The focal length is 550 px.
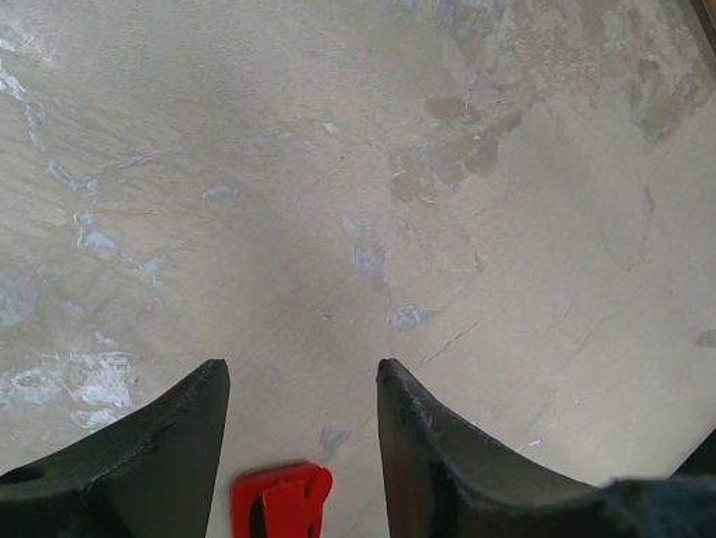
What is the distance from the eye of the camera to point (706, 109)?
31.4 cm

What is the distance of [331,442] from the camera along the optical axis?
0.877 ft

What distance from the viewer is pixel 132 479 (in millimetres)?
71

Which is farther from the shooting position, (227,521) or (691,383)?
(691,383)

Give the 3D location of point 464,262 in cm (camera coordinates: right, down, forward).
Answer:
(5.2, -0.3, 27.1)

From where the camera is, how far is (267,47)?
20.2 cm

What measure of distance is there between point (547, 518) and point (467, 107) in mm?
225

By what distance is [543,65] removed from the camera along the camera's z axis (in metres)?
0.258

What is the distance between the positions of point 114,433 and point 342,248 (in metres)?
0.159

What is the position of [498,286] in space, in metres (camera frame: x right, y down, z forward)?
(0.072, 0.009, 0.285)

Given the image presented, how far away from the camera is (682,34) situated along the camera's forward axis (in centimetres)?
29.0

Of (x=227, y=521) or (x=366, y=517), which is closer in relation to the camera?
(x=227, y=521)

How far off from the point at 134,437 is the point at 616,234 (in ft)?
0.960

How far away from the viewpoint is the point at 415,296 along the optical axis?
0.264m

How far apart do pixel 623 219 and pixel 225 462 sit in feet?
0.812

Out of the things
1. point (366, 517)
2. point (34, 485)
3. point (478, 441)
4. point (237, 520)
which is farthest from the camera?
point (366, 517)

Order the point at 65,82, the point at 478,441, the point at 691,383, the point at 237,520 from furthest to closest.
the point at 691,383, the point at 237,520, the point at 65,82, the point at 478,441

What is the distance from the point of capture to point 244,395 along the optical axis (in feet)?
0.783

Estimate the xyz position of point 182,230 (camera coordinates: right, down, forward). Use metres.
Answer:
(-0.068, -0.015, 0.207)

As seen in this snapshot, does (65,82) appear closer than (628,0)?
Yes

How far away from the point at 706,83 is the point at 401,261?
0.205 metres

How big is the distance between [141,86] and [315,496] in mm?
196

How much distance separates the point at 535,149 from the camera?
10.63 inches
